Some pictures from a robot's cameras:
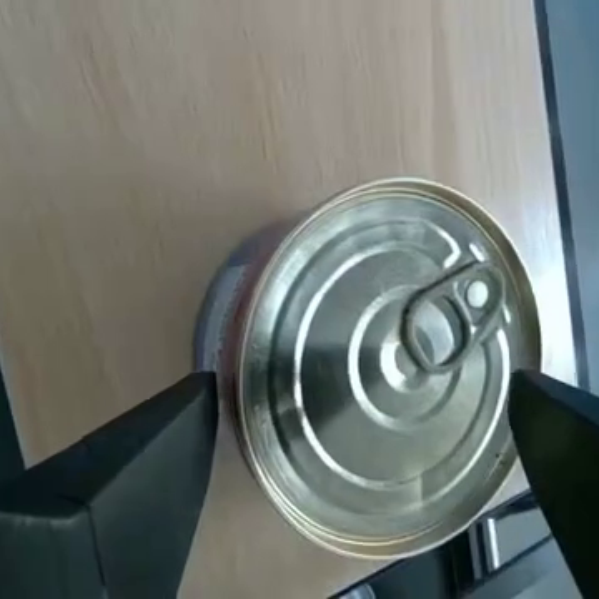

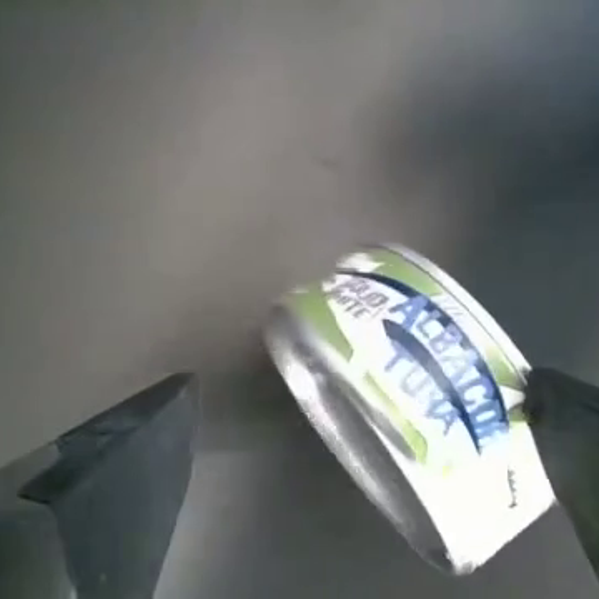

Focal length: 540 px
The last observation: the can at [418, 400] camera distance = 4.1 inches
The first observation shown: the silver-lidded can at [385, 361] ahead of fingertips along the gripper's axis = 0.3 inches
